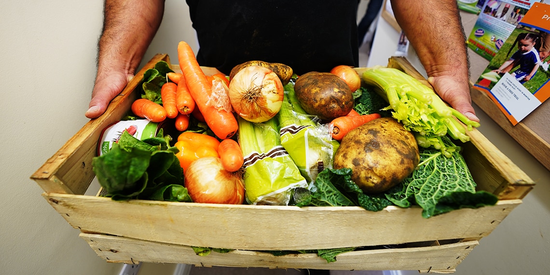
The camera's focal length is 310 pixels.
For this photo, is the spot at pixel x=388, y=225 or the large carrot at x=204, y=93 closer to the camera? Use a full sentence. In the comparison between the spot at pixel x=388, y=225 and the large carrot at x=204, y=93, the closer to the camera is the spot at pixel x=388, y=225.
What's the 3D distance the large carrot at x=204, y=93 to the striped plastic wrapper at x=268, y=164 in mm? No need to be exact. Use a full sentence. The striped plastic wrapper at x=268, y=164 lies at a distance from the large carrot at x=204, y=93 of about 168 mm.
I'm wondering how far the potato at x=378, y=154 is from the spot at pixel x=388, y=225. In mm, please. No need to be exact. Use a full sentence. As the crow flies, the spot at pixel x=388, y=225 to the potato at x=378, y=154 is 95 mm.
Check whether the distance from the camera to the striped plastic wrapper at x=268, y=164 exceeds 600 mm. No.
Find the depth of the leek in plastic bag at x=305, y=137. In mm, please. No need to be exact. Use a full sentence. From the viewpoint of this photo, the leek in plastic bag at x=305, y=137 is 460 mm away.
The celery bunch at x=418, y=106 from the leek in plastic bag at x=305, y=137, distance in mm? No need to be exact. Use a full sentence. Taking depth into account, the celery bunch at x=418, y=106 and the leek in plastic bag at x=305, y=137 are 180 mm apart.
The spot at pixel x=60, y=110 and the potato at x=378, y=154: which one is nearer to the camera? Use a full sentence. From the camera's viewpoint, the closer of the spot at pixel x=60, y=110 and the potato at x=378, y=154 is the potato at x=378, y=154.
